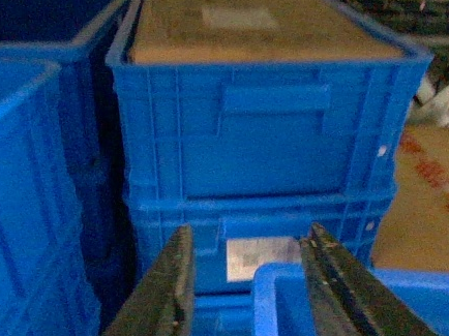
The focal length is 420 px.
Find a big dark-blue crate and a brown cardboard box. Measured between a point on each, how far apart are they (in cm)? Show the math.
Big dark-blue crate: at (218, 221), depth: about 47.4 cm
Brown cardboard box: at (188, 25), depth: about 53.8 cm
Difference across the image: about 24.4 cm
Depth difference = 53.8 - 47.4 = 6.4 cm
Total distance = sqrt(difference across the image^2 + depth difference^2) = sqrt(24.4^2 + 6.4^2) = 25.2 cm
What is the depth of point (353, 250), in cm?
52.1
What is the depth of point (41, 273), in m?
0.37
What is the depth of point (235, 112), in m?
0.41
